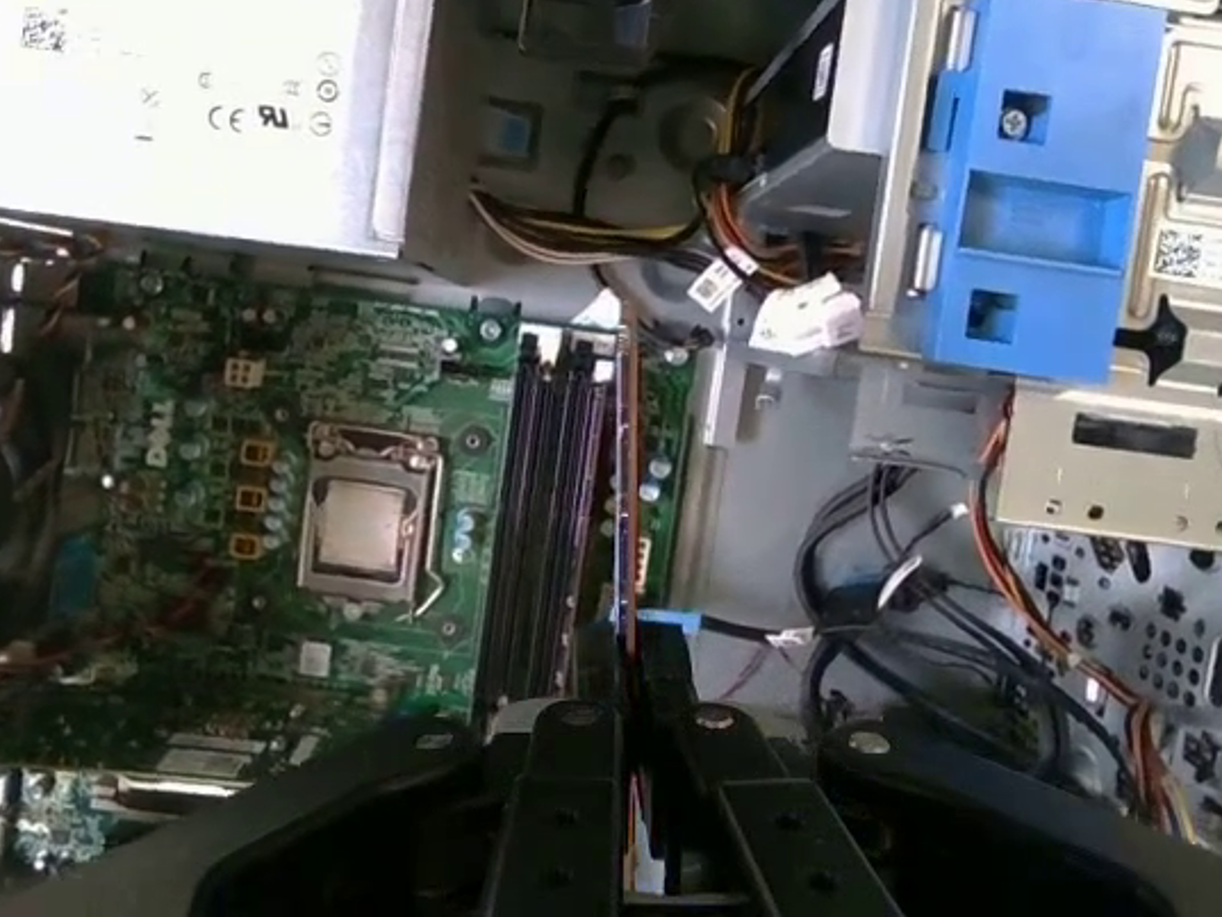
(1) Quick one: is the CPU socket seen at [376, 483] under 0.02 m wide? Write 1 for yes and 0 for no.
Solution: 0
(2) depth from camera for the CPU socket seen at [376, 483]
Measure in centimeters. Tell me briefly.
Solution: The distance from the camera to the CPU socket seen at [376, 483] is 34.5 cm.
